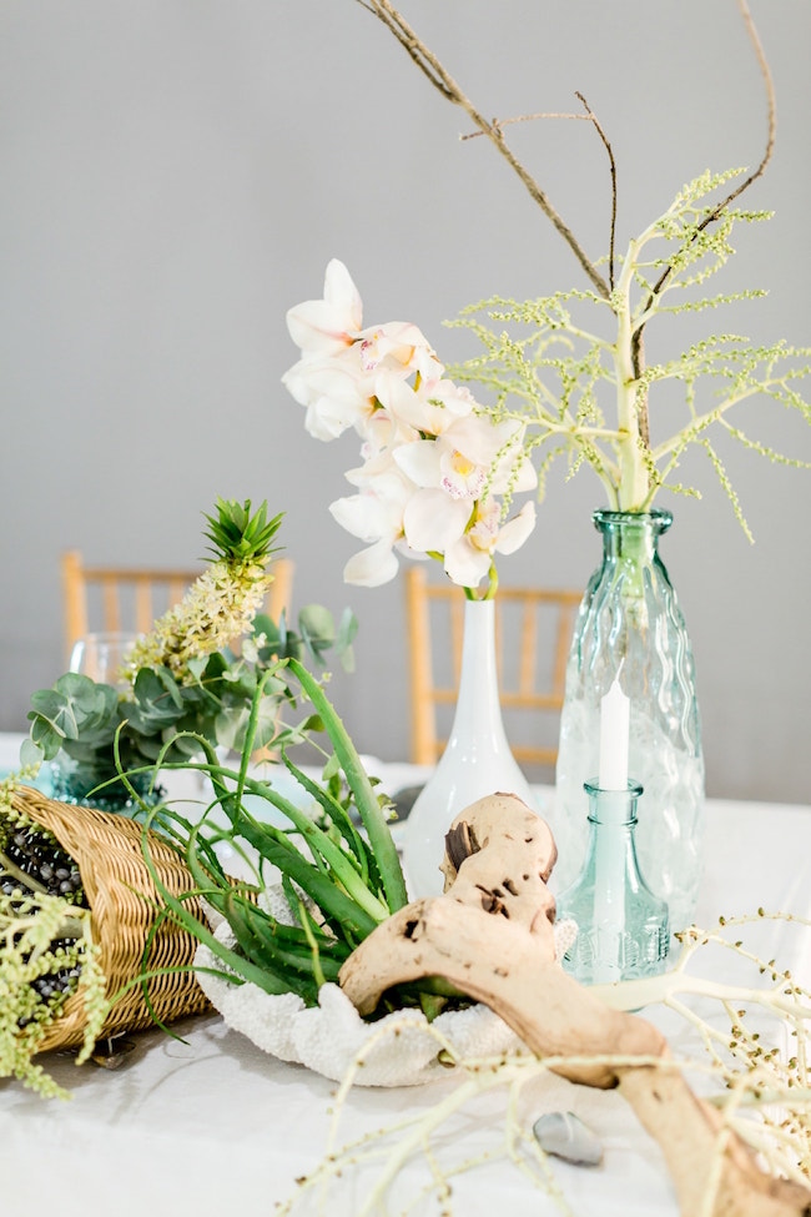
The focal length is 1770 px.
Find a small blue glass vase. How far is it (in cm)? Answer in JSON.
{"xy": [613, 898], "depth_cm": 110.3}
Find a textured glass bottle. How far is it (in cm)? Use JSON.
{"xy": [656, 713], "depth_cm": 121.7}
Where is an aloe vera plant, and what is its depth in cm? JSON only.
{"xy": [305, 859], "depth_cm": 106.5}
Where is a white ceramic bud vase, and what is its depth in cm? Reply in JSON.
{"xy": [463, 758], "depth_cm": 120.6}
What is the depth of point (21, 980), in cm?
94.2
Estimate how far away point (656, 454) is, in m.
1.181
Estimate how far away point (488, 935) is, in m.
0.936
